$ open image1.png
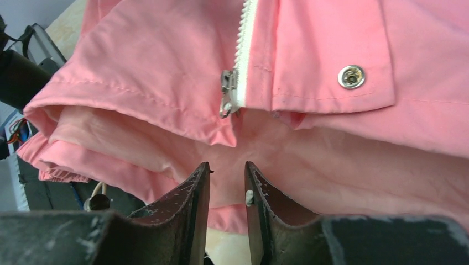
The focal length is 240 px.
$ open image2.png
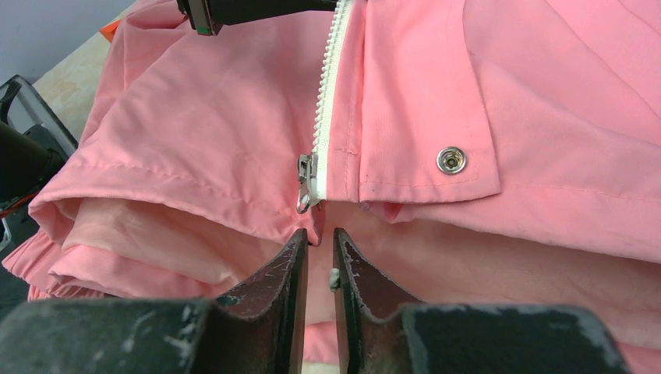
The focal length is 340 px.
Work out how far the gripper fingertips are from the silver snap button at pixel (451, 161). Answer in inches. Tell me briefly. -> roughly 2.5 inches
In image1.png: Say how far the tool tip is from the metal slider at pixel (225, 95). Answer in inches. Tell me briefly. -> 1.9 inches away.
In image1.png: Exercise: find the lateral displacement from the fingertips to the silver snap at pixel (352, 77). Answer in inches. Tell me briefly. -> Approximately 2.2 inches to the right.
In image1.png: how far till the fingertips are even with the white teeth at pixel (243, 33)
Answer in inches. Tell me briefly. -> Roughly 1.4 inches ahead of the tips.
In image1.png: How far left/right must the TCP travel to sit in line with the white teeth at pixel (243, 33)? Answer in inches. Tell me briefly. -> 0.3 inches to the right.
